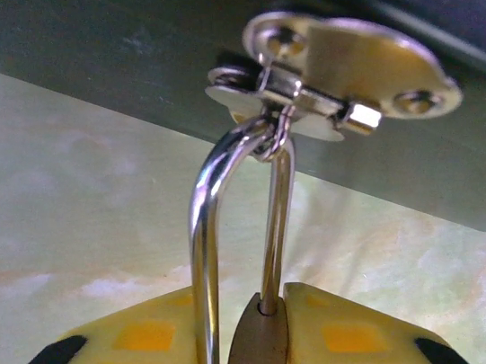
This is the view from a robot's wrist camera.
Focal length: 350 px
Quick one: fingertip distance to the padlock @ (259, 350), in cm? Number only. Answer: 2.3
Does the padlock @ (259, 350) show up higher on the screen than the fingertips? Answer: no
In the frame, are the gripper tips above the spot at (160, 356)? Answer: yes
